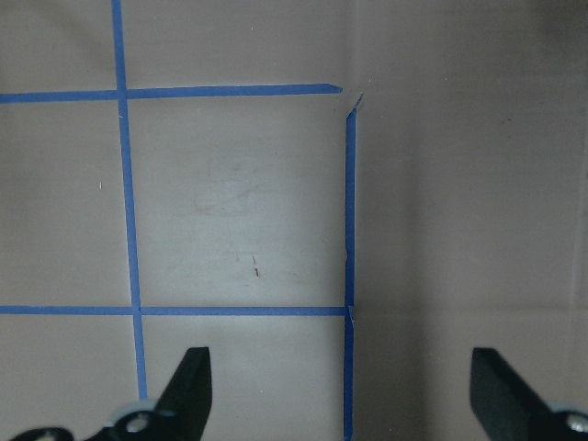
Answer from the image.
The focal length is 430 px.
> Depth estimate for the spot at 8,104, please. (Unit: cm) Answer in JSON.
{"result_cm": 45.7}
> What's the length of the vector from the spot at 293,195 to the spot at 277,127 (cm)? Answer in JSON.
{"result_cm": 7.3}
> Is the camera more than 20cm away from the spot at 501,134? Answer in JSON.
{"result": true}
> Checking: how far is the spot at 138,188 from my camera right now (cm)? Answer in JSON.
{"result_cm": 46.4}
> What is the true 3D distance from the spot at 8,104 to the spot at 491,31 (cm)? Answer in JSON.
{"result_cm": 51.0}
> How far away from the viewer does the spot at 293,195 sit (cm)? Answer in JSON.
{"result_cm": 45.8}
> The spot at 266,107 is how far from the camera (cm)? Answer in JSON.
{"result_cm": 44.6}
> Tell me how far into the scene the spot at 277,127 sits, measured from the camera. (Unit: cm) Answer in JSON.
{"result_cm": 44.9}
